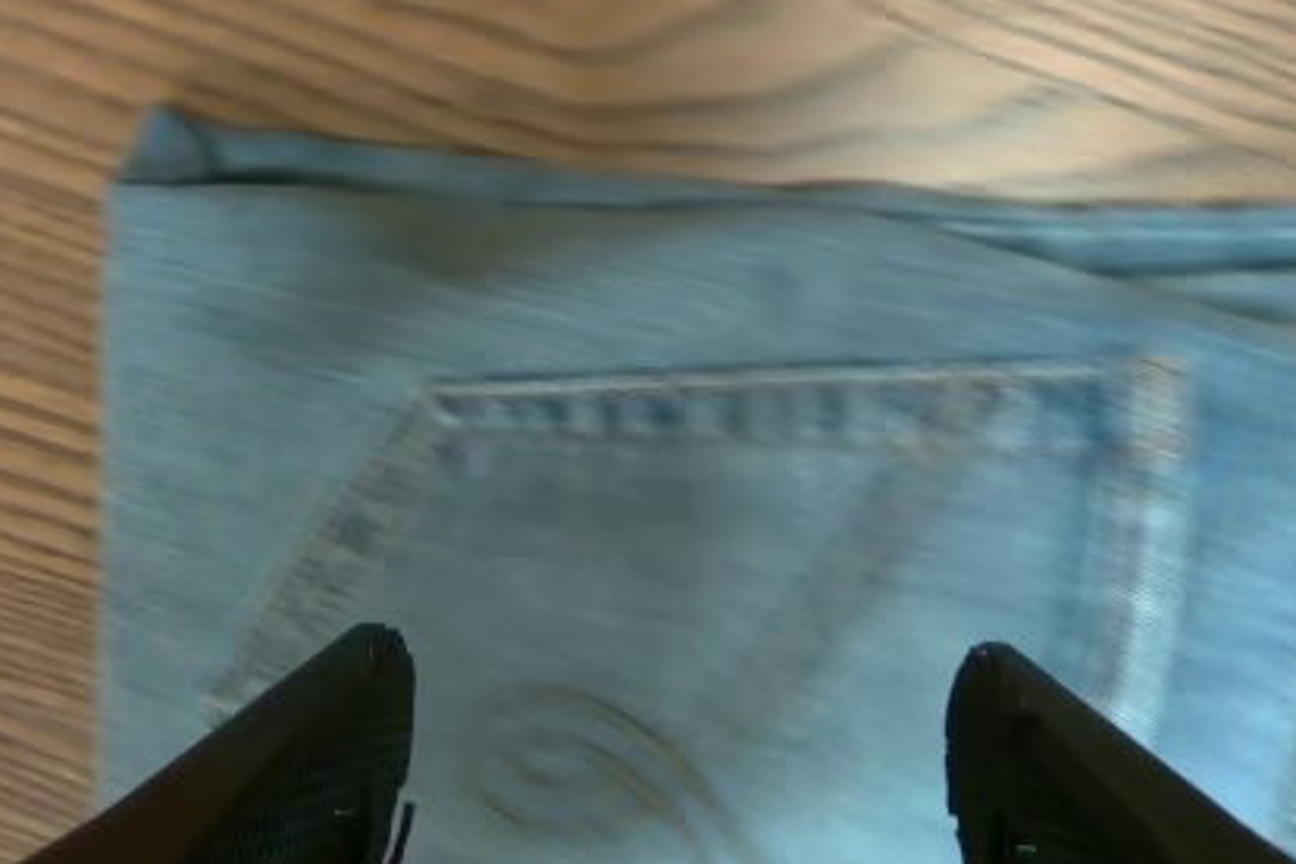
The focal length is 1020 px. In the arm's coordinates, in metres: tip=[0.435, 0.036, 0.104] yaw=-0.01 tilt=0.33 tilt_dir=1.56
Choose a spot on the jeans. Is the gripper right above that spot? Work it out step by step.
Jeans: at (777, 433)
Where the gripper would land: (685, 419)
Gap right in the image ≈ 0.019 m
Gap up in the image ≈ -0.003 m
Image right, in the arm's axes = (cos(yaw), sin(yaw)) = (cos(-0.01), sin(-0.01)) = (1.000, -0.010)
Image up, in the arm's axes = (-sin(yaw), cos(yaw)) = (0.010, 1.000)
Move = gap right · image right + gap up · image up = 0.019 · (1.000, -0.010) + (-0.003) · (0.010, 1.000) = (0.019, -0.003) m
New position = tip + move = (0.435, 0.036) + (0.019, -0.003) = (0.454, 0.033) m
Length of the move = √(0.019² + (-0.003)²) = 0.019 m
Lined up (within 0.02 m)? 0.019 < 0.02, so yes
